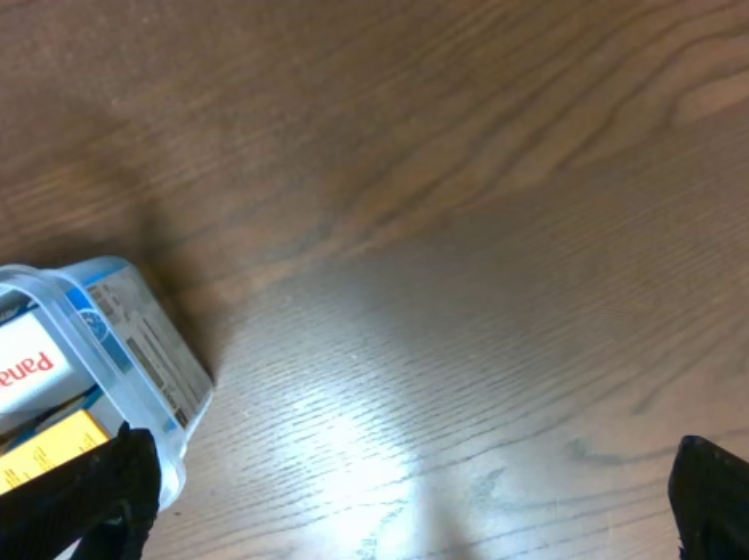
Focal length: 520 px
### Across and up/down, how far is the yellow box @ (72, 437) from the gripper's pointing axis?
Left 16.5 centimeters and down 9.9 centimeters

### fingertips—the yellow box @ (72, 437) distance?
Roughly 22.8 centimeters

